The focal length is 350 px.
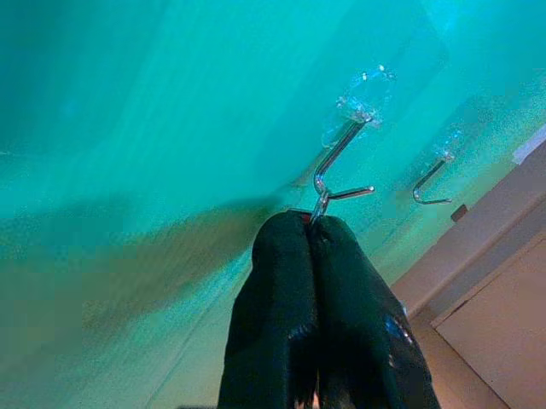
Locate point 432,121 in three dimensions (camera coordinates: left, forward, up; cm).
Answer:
(-5.8, 12.7, 3.0)

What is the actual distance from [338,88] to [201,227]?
48 millimetres

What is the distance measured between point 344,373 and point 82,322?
67 millimetres

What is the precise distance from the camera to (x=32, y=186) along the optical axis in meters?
0.06

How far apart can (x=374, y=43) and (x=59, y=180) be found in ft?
0.23

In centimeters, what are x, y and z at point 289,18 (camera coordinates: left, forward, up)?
(-0.2, 6.2, 3.3)

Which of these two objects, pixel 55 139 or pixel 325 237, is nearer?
pixel 55 139

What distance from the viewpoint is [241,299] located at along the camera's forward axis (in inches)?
3.06

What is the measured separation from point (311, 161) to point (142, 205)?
0.149 ft

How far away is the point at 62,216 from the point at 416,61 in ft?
0.30

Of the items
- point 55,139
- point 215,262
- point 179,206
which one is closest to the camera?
point 55,139

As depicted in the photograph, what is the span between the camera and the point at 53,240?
0.07 metres

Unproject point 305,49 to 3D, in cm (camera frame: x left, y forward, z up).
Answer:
(-0.6, 7.0, 3.1)

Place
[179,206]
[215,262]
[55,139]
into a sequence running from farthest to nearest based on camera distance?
[215,262] > [179,206] > [55,139]

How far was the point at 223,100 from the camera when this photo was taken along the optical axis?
0.07 m

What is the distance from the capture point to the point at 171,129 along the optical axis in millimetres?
63

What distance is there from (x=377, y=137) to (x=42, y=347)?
10.7 cm

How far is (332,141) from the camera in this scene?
94mm

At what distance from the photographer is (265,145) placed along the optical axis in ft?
0.27

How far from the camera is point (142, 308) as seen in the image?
3.88 inches

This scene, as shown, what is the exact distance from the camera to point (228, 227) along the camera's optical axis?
3.64 inches

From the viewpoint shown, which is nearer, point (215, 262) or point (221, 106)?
point (221, 106)

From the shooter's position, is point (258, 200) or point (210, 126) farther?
point (258, 200)
